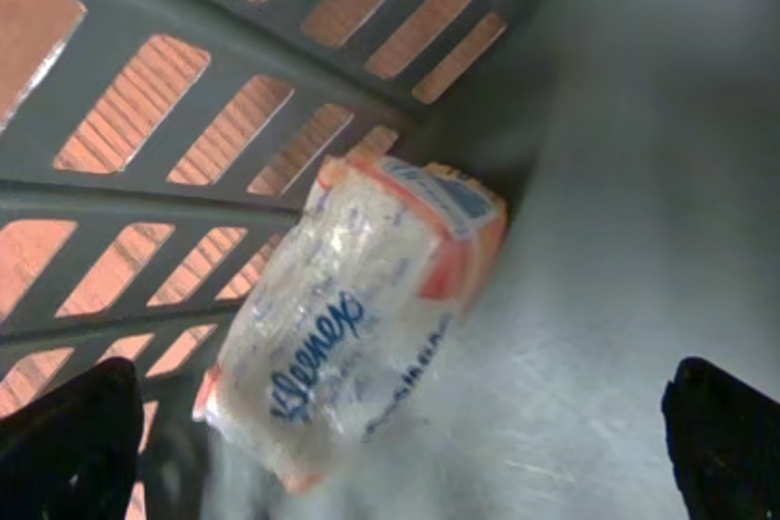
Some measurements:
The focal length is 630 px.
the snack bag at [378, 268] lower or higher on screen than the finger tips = higher
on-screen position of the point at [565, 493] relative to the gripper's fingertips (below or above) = below
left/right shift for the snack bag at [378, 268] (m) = 0.002 to the left
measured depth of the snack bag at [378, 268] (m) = 0.100
